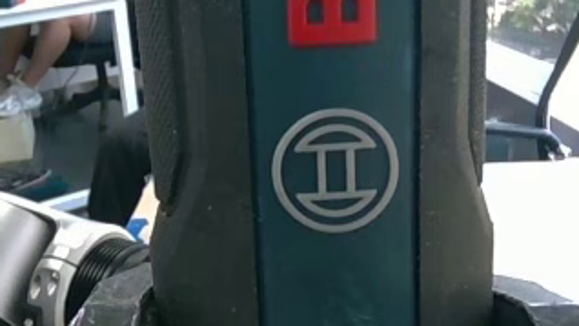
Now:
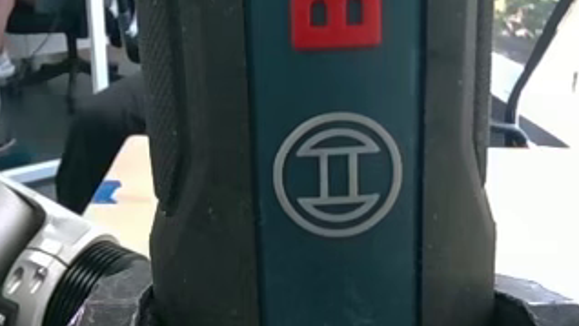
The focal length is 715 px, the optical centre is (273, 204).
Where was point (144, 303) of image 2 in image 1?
on the gripper
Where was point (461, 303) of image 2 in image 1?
on the gripper
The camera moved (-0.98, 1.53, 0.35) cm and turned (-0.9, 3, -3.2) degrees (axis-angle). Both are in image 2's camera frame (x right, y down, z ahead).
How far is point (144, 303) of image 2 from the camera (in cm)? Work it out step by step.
Match in image 1: it moves with the camera, so can't triangulate
Depth by eye ≈ 7.7 cm
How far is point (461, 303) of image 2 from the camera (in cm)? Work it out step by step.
Match in image 1: it moves with the camera, so can't triangulate
Depth by eye ≈ 7.3 cm
